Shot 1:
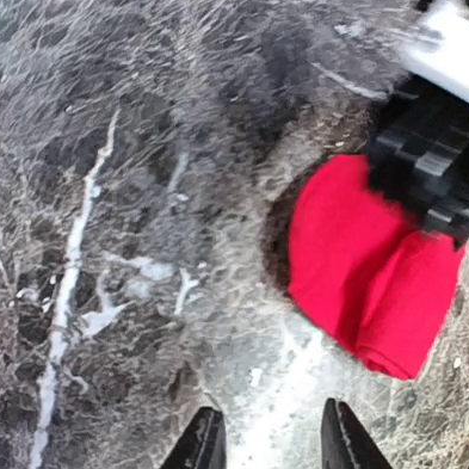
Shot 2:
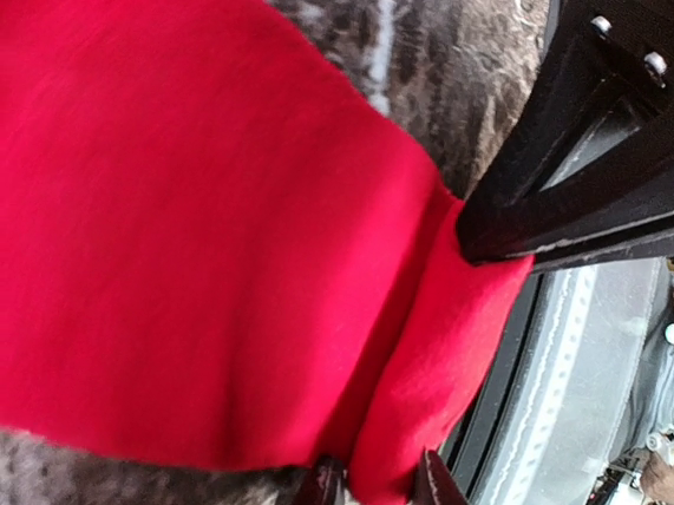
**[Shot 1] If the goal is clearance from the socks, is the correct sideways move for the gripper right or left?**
left

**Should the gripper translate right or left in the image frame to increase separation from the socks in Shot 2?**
right

